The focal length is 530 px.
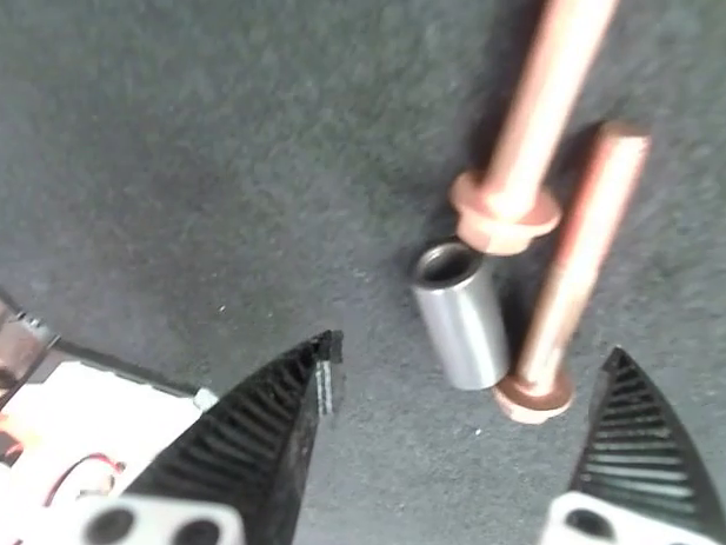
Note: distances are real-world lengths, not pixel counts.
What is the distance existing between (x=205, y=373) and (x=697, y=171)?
15.9 cm

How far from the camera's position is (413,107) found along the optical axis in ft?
0.369

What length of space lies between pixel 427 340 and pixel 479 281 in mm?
36

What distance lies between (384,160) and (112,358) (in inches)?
5.36

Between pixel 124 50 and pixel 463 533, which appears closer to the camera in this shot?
pixel 124 50

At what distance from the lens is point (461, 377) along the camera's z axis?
14.4cm

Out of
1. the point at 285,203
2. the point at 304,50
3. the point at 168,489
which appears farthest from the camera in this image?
the point at 285,203

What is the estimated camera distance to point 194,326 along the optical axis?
177 millimetres

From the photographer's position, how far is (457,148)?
0.117 metres

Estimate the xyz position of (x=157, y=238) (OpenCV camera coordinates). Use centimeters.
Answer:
(-5.9, -1.0, 15.2)

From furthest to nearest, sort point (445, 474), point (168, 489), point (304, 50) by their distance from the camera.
point (445, 474) → point (304, 50) → point (168, 489)

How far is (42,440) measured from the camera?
0.227 m

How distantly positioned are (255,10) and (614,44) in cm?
6.9

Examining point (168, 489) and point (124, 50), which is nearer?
point (168, 489)

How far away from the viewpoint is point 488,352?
0.138 meters

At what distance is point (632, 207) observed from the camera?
118 mm

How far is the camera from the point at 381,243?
13.7 centimetres

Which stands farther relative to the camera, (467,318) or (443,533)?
(443,533)

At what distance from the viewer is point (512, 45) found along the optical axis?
0.101m

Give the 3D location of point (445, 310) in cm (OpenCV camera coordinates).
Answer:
(2.0, 0.9, 13.0)

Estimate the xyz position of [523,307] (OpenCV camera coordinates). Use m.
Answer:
(0.042, 0.009, 0.142)

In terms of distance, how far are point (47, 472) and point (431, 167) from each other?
0.212m
